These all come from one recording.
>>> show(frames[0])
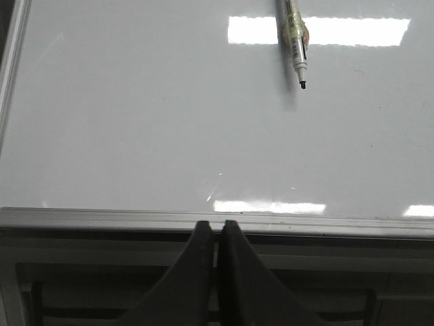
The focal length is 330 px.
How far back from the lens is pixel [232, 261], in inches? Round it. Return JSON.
{"estimate_in": 3}

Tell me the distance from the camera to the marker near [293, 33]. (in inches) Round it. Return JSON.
{"estimate_in": 14}

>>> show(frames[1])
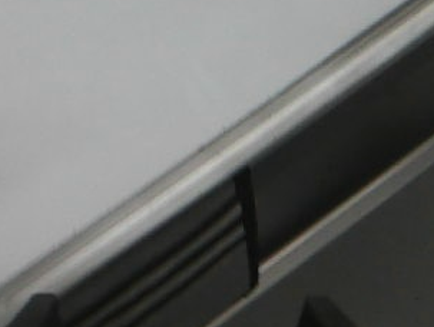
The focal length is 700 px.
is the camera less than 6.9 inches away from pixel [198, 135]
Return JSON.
{"estimate": false}

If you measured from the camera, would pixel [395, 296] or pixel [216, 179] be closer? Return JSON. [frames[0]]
{"estimate": "pixel [216, 179]"}

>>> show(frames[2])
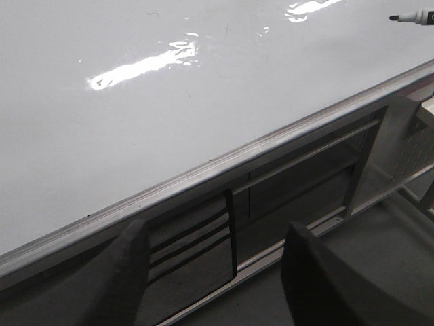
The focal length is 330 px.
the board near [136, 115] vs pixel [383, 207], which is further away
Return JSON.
{"estimate": "pixel [383, 207]"}

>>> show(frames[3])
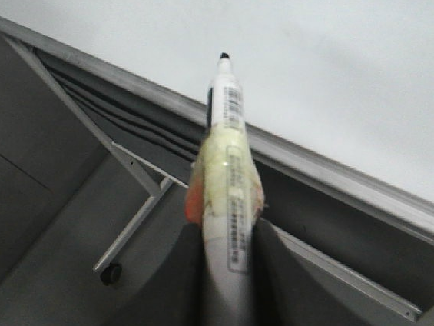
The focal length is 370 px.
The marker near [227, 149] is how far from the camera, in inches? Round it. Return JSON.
{"estimate_in": 5}

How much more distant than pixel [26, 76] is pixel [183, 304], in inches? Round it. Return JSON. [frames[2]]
{"estimate_in": 13}

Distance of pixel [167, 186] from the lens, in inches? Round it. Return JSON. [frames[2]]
{"estimate_in": 14}

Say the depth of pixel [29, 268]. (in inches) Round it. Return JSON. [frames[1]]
{"estimate_in": 10}

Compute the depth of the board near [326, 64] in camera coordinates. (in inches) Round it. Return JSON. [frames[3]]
{"estimate_in": 10}

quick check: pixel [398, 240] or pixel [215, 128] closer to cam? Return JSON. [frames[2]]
{"estimate": "pixel [215, 128]"}

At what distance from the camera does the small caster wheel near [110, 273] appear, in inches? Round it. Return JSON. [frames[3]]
{"estimate_in": 46}

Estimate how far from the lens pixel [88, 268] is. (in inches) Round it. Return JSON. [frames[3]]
{"estimate_in": 48}

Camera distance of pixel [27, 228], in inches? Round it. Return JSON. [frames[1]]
{"estimate_in": 10}

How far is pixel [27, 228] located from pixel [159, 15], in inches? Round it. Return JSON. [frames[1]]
{"estimate_in": 4}

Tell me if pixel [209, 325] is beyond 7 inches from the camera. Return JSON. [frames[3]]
{"estimate": false}

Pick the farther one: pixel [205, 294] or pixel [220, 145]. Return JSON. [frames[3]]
{"estimate": "pixel [220, 145]"}

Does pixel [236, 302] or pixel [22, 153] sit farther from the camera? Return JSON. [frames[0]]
{"estimate": "pixel [22, 153]"}

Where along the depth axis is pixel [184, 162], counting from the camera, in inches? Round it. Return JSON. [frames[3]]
{"estimate_in": 24}

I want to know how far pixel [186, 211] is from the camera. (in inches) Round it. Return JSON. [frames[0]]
{"estimate_in": 13}

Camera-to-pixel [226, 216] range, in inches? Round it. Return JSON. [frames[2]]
{"estimate_in": 20}

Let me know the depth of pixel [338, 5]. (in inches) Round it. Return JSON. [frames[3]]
{"estimate_in": 9}

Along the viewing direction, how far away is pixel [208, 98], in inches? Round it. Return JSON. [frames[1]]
{"estimate_in": 11}

